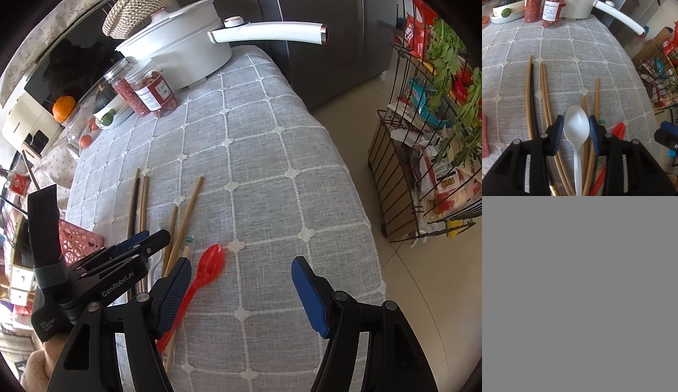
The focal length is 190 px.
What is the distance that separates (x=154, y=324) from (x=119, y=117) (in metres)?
0.47

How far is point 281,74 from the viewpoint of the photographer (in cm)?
27.1

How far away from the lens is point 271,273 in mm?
171

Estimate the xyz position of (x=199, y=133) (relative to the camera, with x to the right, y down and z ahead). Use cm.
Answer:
(-6.7, -12.2, 26.4)

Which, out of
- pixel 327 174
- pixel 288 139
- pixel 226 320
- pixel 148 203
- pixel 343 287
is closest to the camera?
pixel 343 287

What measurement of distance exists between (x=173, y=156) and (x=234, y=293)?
0.692 ft

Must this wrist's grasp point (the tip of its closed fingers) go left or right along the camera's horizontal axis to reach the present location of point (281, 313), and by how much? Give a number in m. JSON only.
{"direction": "right", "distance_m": 0.036}

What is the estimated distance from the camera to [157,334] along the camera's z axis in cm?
5.9

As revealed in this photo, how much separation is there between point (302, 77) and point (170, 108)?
0.38m

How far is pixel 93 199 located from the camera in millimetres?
297

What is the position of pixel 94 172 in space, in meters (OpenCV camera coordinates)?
(-0.346, -0.092, 0.327)

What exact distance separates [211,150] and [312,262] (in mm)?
190

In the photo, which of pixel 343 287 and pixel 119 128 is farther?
pixel 119 128

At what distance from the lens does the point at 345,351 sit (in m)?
0.04

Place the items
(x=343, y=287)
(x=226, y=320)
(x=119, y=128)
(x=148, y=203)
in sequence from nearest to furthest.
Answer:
(x=343, y=287), (x=226, y=320), (x=148, y=203), (x=119, y=128)

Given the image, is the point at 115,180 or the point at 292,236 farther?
the point at 115,180

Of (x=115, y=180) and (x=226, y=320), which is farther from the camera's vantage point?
(x=115, y=180)

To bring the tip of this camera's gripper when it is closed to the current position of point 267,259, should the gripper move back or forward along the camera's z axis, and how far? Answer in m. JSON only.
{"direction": "forward", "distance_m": 0.047}

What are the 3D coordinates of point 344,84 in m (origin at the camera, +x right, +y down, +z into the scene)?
(0.403, -0.499, 0.520)

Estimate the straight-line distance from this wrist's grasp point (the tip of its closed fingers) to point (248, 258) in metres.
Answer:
0.06

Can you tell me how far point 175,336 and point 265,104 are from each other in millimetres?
335

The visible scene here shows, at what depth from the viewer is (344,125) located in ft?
1.74

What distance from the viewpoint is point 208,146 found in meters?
0.25

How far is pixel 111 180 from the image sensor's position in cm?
29.4

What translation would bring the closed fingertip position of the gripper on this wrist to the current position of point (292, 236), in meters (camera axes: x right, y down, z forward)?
(0.049, -0.012, 0.047)

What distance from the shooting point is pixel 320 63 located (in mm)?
388

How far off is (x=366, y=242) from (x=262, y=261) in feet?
0.35
